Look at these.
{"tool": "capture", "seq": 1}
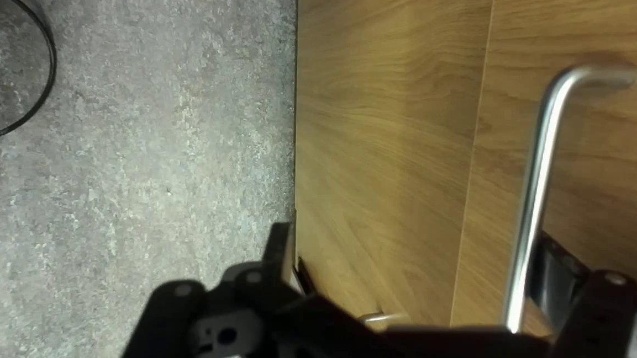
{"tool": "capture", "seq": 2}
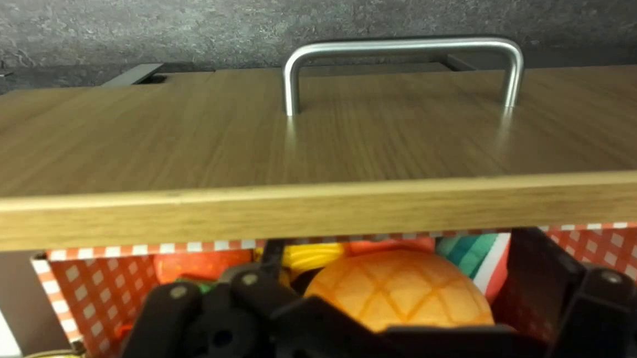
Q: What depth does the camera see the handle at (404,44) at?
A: Maybe 0.172 metres.
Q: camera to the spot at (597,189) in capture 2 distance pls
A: Somewhere near 0.122 metres.
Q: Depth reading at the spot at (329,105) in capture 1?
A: Somewhere near 0.558 metres.
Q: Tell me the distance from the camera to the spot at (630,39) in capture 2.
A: Roughly 0.920 metres.
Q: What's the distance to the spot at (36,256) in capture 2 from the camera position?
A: 0.161 metres.
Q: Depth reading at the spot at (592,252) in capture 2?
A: Looks like 0.202 metres.
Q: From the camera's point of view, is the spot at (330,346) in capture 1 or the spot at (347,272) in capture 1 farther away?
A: The spot at (347,272) in capture 1 sits farther back.
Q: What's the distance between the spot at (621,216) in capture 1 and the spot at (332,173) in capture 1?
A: The distance is about 0.408 metres.
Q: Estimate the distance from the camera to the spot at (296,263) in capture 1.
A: Depth: 0.789 metres.
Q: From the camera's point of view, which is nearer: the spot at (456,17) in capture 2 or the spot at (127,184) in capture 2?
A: the spot at (127,184) in capture 2
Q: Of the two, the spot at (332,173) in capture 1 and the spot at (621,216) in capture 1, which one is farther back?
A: The spot at (332,173) in capture 1 is deeper.
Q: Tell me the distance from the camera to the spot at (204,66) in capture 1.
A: Looks like 0.805 metres.
